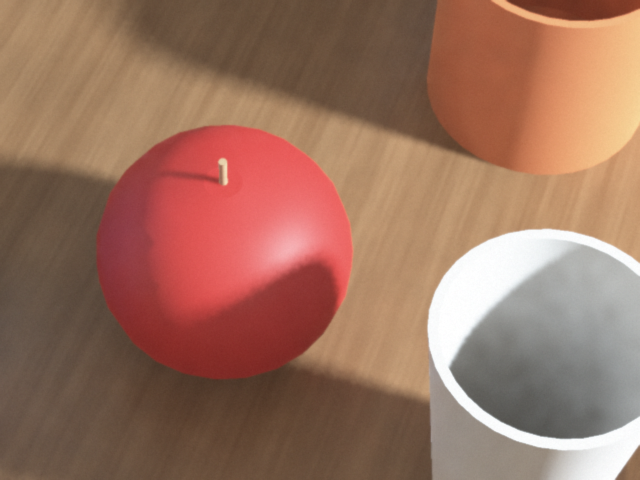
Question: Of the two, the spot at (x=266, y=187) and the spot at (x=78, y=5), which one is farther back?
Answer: The spot at (x=78, y=5).

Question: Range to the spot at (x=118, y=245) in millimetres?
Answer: About 499 mm.

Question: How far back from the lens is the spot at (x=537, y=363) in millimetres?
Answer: About 503 mm.

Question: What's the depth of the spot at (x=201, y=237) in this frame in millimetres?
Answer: About 487 mm.

